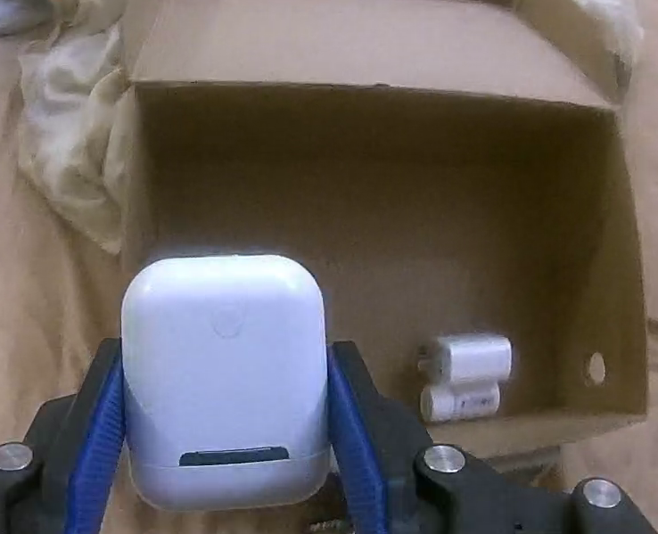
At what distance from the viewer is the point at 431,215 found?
0.366m

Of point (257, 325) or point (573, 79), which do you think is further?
point (573, 79)

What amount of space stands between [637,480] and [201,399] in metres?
0.366

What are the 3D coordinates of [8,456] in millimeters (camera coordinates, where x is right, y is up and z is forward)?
(-48, -31, 72)

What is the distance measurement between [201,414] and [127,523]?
0.221 meters

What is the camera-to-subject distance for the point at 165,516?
0.276 meters

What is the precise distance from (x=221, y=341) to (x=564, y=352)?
0.313 metres

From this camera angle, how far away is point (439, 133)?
317 mm

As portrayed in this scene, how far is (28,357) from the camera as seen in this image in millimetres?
303

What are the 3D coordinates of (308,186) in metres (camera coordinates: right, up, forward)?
(-0.013, 0.052, 0.353)

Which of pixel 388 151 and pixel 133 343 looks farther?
pixel 388 151

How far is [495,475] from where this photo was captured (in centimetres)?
8.0

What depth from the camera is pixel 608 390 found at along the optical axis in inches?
11.91

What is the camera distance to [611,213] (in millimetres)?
302

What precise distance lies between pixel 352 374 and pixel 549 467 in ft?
0.939

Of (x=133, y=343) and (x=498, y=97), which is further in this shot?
(x=498, y=97)

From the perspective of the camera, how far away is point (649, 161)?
0.492 meters
